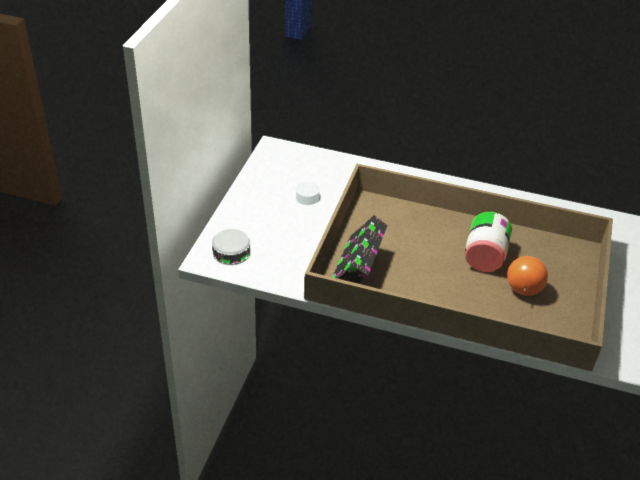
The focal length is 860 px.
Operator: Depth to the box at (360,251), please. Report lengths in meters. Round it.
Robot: 1.8
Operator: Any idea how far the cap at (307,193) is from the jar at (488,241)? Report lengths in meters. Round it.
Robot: 0.5
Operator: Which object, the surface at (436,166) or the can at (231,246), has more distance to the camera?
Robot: surface at (436,166)
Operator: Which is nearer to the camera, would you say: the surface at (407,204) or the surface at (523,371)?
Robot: surface at (407,204)
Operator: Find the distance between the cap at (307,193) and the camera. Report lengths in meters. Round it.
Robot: 2.0
